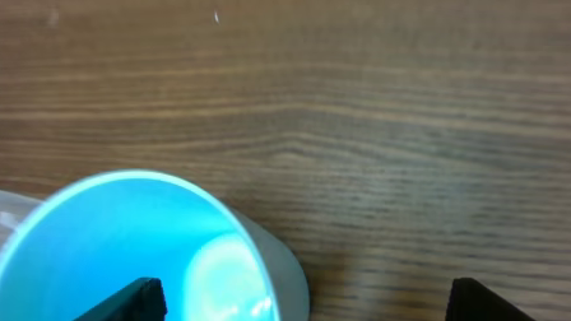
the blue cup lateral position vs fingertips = left: 52 millimeters
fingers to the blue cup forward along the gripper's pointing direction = 34 millimeters
